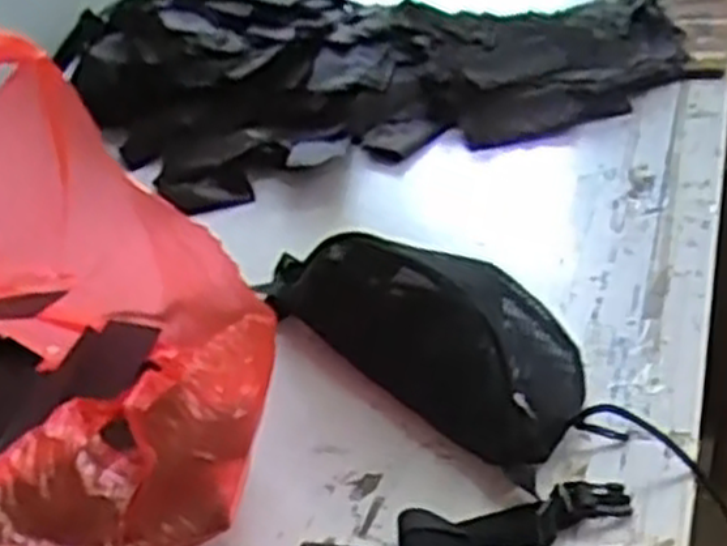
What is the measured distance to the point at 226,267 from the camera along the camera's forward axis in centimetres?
70.3

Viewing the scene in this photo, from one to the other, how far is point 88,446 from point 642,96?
733mm

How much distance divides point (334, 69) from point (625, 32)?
33.6 cm

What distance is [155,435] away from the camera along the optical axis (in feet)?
2.004

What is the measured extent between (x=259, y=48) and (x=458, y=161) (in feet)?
0.968

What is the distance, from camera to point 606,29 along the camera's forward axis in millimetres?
1170

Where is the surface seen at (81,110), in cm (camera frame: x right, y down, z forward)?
(-20.1, -11.5, 75.8)

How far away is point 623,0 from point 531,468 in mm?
816

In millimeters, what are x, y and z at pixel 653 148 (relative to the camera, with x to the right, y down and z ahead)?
(292, -126, 1007)

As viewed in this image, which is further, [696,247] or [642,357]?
[696,247]

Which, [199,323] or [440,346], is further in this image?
[199,323]

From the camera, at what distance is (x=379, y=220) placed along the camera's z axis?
108.1 centimetres

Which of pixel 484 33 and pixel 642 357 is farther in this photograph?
pixel 484 33

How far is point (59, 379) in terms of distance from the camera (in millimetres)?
773

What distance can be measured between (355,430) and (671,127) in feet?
1.696

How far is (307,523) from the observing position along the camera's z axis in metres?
0.674

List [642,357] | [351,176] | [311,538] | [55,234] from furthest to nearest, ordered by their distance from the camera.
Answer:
[351,176]
[55,234]
[642,357]
[311,538]

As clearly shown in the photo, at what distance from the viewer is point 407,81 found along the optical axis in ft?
3.750

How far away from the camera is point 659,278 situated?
0.829m

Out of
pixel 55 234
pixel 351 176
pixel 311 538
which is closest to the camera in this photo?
pixel 311 538

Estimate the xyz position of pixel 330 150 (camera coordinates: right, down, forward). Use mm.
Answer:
(-31, -120, 1019)

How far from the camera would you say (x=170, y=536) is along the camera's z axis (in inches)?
23.59

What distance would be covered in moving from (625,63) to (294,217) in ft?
1.364
